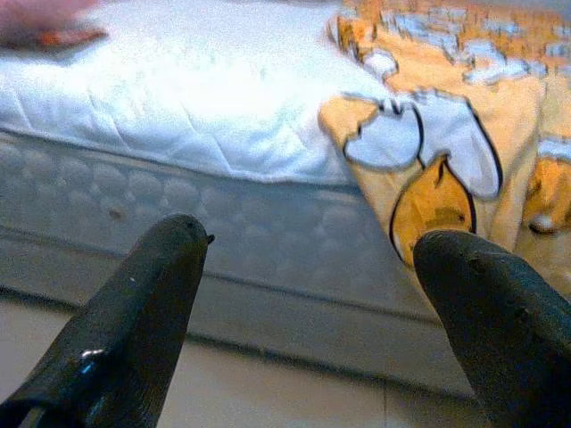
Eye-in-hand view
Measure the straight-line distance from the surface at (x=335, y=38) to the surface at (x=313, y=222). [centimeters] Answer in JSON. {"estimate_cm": 55.4}
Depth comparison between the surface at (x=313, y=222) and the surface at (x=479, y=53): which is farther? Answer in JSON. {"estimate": "surface at (x=479, y=53)"}
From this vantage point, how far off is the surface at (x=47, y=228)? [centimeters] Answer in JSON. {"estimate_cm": 72.3}
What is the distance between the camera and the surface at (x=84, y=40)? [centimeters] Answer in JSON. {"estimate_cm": 78.6}
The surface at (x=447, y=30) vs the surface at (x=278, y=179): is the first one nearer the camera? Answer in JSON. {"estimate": false}
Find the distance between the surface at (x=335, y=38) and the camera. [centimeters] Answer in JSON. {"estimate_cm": 89.9}
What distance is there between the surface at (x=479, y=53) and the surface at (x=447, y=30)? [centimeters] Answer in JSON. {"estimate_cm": 22.9}
